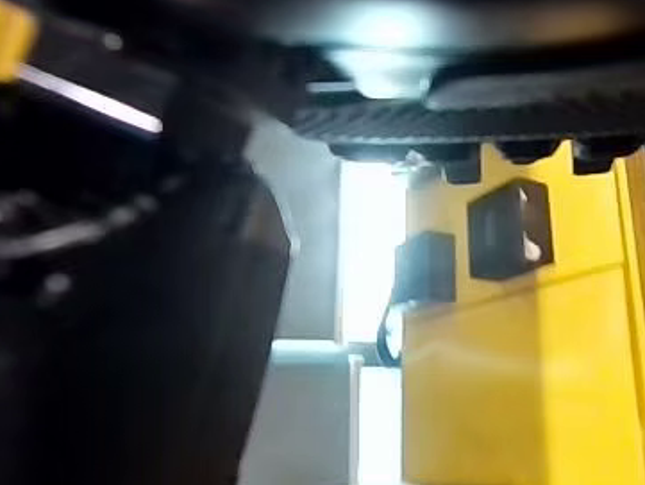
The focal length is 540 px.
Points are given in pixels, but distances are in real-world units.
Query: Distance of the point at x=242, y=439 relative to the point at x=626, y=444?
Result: 56.2 centimetres
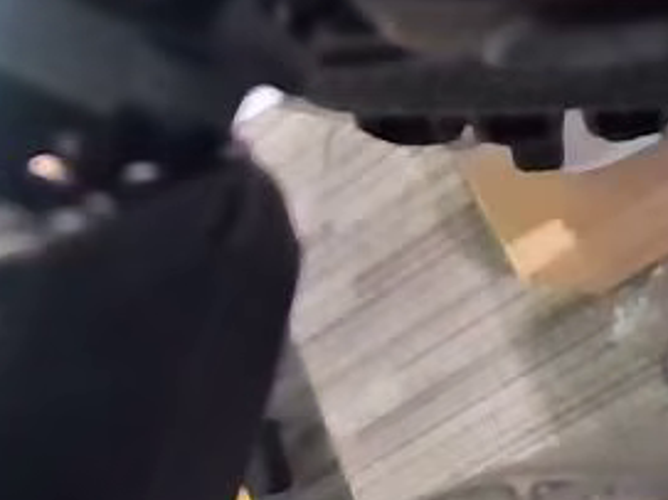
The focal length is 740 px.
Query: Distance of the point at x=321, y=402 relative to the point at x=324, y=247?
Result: 15.3 centimetres
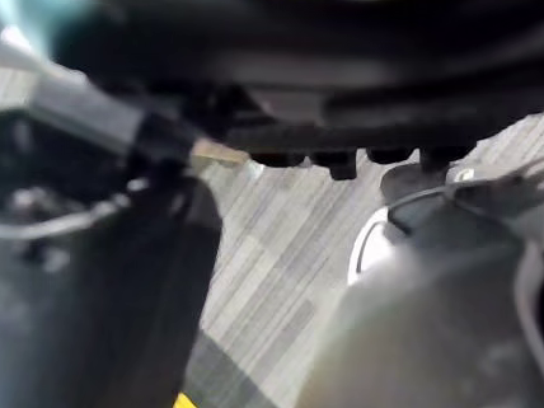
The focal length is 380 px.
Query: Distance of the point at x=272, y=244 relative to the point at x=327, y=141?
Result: 64.7 centimetres
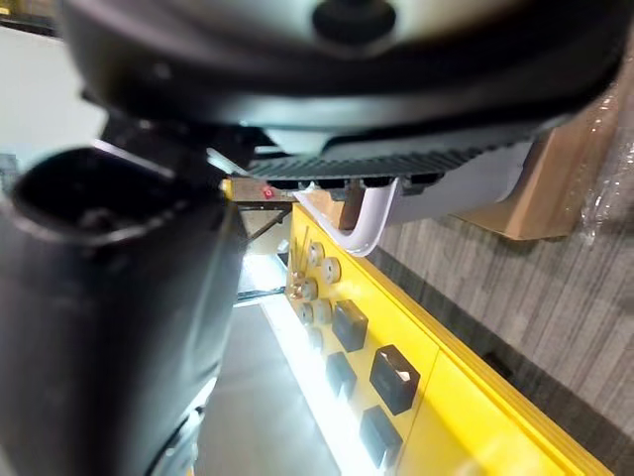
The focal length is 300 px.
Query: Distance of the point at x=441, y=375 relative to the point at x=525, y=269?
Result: 32.6 centimetres
